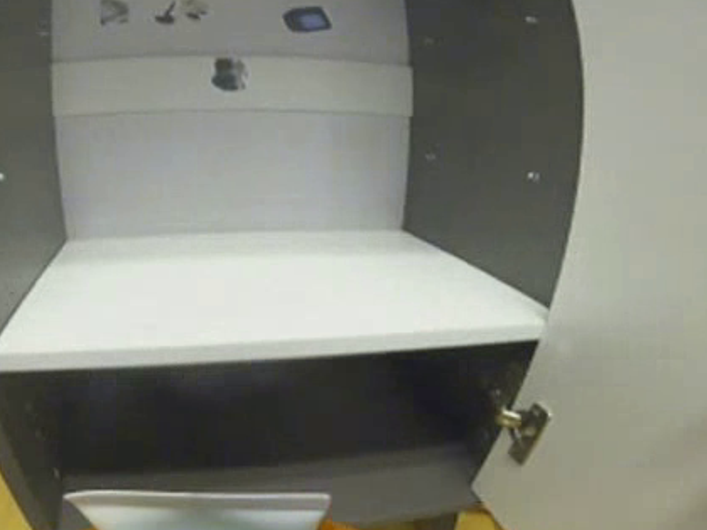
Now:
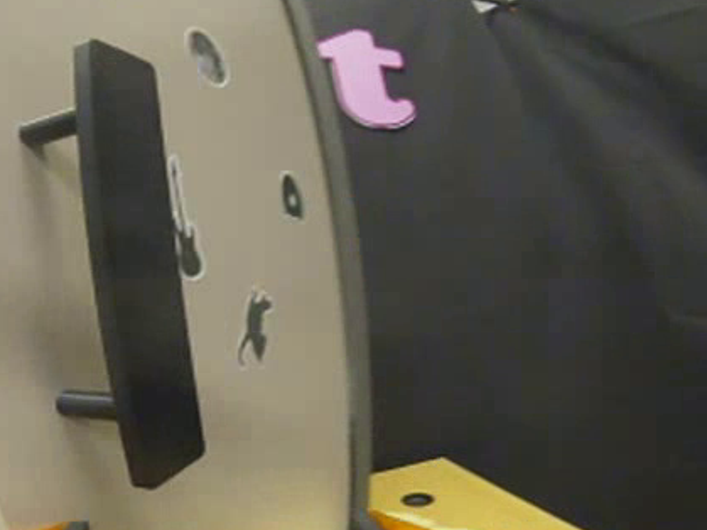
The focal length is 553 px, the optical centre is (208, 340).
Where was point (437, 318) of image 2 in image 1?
hidden
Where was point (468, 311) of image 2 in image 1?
hidden
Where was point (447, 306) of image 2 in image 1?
hidden
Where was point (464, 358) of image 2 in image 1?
hidden
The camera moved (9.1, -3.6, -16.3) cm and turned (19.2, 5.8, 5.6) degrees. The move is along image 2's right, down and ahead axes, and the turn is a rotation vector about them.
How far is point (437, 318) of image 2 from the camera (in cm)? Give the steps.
Match in image 1: hidden, so can't triangulate
Depth ≈ 103.4 cm
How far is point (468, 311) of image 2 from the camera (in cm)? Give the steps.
Match in image 1: hidden, so can't triangulate
Depth ≈ 103.7 cm
